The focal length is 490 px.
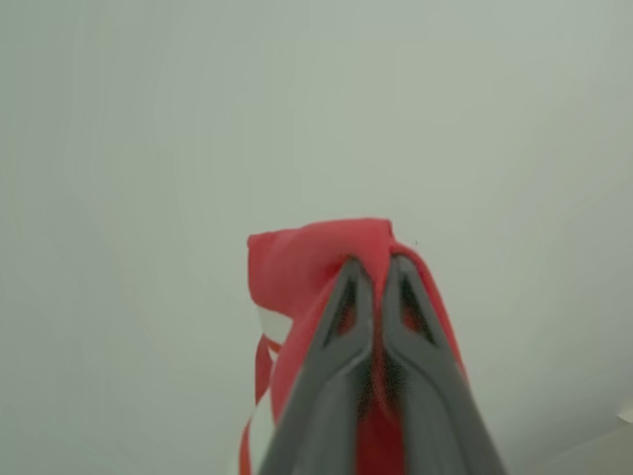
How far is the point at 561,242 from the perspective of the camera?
0.83 metres

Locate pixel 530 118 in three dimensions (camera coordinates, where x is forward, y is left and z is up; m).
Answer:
(0.760, -0.349, 0.195)

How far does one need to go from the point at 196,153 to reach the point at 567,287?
2.271ft

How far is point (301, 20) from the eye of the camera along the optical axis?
59.9 centimetres

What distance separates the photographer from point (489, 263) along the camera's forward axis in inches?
30.75

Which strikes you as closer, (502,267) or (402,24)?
(402,24)

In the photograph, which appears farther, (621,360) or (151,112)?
(621,360)

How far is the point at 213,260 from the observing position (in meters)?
0.61

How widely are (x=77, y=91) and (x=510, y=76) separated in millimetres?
596

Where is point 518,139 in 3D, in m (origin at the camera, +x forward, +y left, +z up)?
(0.758, -0.328, 0.160)

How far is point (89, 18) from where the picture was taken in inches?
20.39

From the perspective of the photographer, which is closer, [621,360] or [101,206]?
[101,206]

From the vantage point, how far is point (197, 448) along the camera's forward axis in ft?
2.12

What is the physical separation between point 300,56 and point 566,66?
46.9cm

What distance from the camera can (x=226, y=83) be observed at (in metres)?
0.58

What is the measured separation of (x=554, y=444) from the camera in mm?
924

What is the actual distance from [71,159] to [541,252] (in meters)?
0.72

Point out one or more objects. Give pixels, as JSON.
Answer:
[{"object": "red garment", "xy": [310, 266]}]
